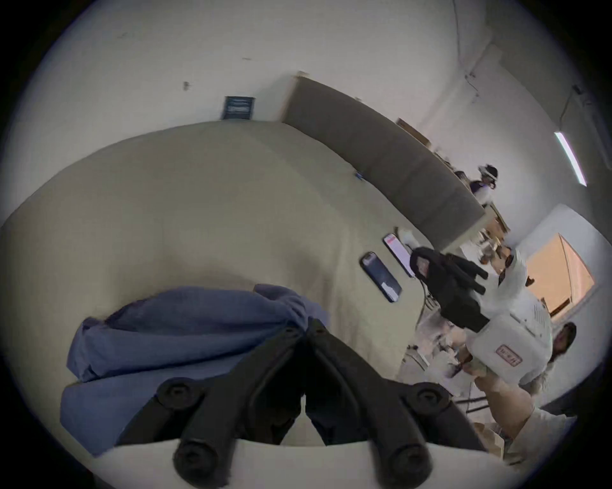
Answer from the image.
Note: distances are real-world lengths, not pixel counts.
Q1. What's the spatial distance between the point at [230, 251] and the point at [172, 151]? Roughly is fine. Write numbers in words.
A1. forty centimetres

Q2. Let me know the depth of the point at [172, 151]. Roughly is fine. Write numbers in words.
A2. thirty-nine centimetres

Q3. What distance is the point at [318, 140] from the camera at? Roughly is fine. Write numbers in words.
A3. seventy-nine centimetres

